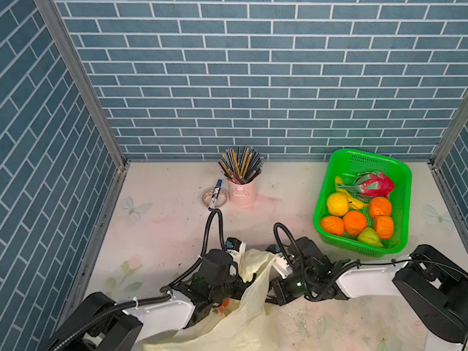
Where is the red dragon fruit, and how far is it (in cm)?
(371, 184), 106.5 cm
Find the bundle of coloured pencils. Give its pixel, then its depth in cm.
(242, 165), 105.6 cm
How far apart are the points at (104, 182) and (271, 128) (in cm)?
61.8
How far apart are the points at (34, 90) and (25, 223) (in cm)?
32.1
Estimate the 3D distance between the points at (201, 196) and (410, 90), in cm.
75.6
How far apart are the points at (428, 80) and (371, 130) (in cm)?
23.4
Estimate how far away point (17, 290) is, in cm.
74.9
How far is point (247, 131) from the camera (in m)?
1.171
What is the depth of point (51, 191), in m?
0.868
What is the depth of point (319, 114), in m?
1.118
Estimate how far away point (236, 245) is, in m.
0.821
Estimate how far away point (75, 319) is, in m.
0.463
